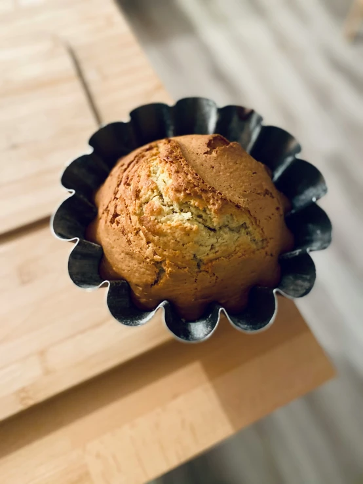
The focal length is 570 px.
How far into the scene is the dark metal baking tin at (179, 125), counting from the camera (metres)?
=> 0.405 metres
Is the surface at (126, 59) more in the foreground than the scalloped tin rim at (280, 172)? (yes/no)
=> No
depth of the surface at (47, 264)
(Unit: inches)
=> 16.3 inches
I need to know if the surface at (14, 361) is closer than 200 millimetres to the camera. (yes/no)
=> No
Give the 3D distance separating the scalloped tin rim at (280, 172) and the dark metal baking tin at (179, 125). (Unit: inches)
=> 3.1 inches
